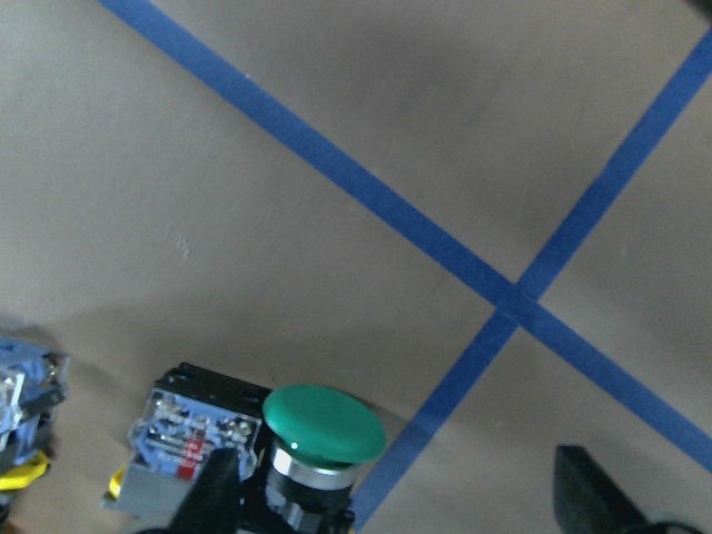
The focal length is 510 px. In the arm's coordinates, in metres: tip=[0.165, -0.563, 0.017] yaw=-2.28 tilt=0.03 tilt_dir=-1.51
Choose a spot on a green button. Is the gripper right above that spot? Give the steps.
Green button: pixel (323, 428)
Where the gripper would land: (393, 432)
Gap right in the image ~ -0.022 m
Gap up in the image ~ 0.014 m
Image right, in the arm's axes = (cos(yaw), sin(yaw)) = (cos(-2.28), sin(-2.28)) = (-0.651, -0.759)
Image up, in the arm's axes = (-sin(yaw), cos(yaw)) = (0.759, -0.651)
Move = gap right * image right + gap up * image up = -0.022 * (-0.651, -0.759) + 0.014 * (0.759, -0.651) = (0.025, 0.008) m
Goal = tip + move = (0.165, -0.563) + (0.025, 0.008) = (0.190, -0.555) m
Length of the move = sqrt(0.025**2 + 0.008**2) = 0.026 m
Lined up (within 0.02 m)? 0.026 >= 0.02, so no
